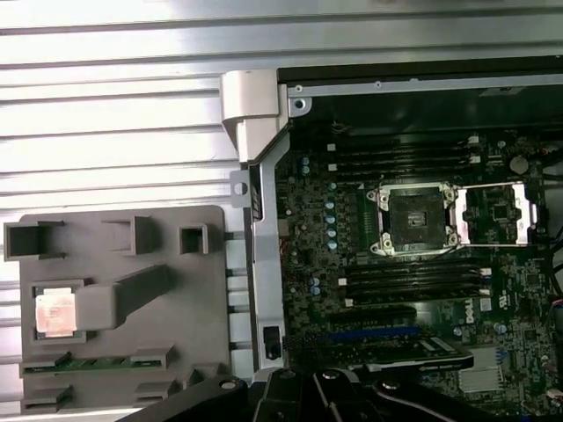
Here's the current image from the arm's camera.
Query: Say how far the spot at 101,401 is from the spot at 155,69. I need it in centimeters.
Result: 36.3
Query: The spot at 101,401 — depth in centimeters?
Result: 36.5
Query: Is the spot at 25,338 nearer than 80 cm to the camera or not? Answer yes or no.
Result: yes
Query: dist the spot at 88,367 to the spot at 25,338 in centimeters?
Result: 8.4
Query: What's the camera's distance to the spot at 155,69 in centimeters?
Result: 38.5
Query: Based on this photo, what's the distance between the spot at 293,215 and the spot at 188,48 in centimeters?
Result: 22.0
Query: How much distance separates the camera from the spot at 74,77 in centimeters?
Result: 38.3
